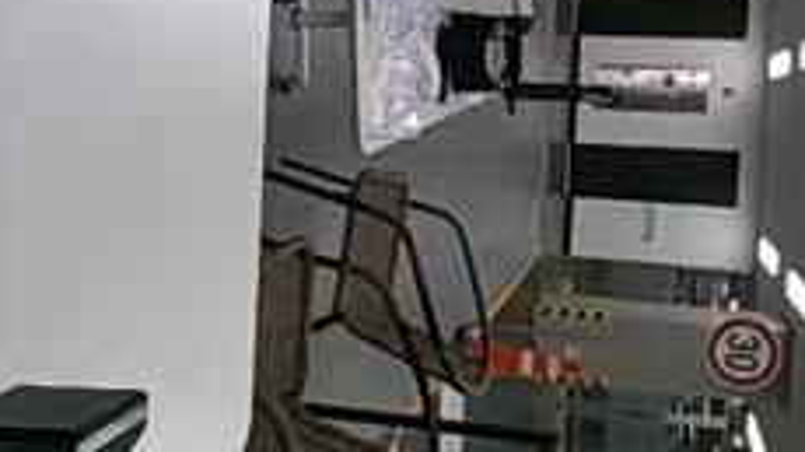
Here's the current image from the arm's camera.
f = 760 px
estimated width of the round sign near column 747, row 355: 44.4cm.
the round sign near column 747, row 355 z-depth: 464.8cm.
